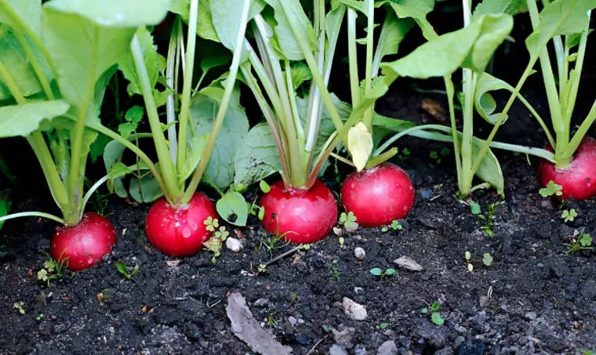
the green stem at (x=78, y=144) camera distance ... 14.5 inches.
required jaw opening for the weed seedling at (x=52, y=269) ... 0.5 inches.
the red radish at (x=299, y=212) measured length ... 1.3 inches.
